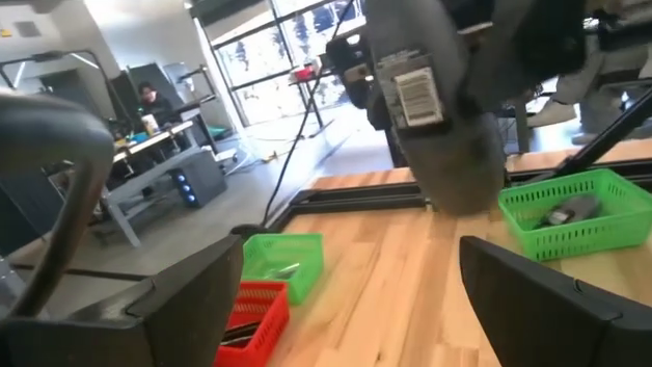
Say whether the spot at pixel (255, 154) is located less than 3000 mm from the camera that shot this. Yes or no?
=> no
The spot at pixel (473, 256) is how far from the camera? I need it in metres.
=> Maybe 0.10 m.
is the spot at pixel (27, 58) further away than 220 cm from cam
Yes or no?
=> yes
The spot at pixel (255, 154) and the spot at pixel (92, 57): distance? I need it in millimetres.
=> About 2204 mm apart.
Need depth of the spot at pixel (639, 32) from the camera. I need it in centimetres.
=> The spot at pixel (639, 32) sits about 16 cm away.
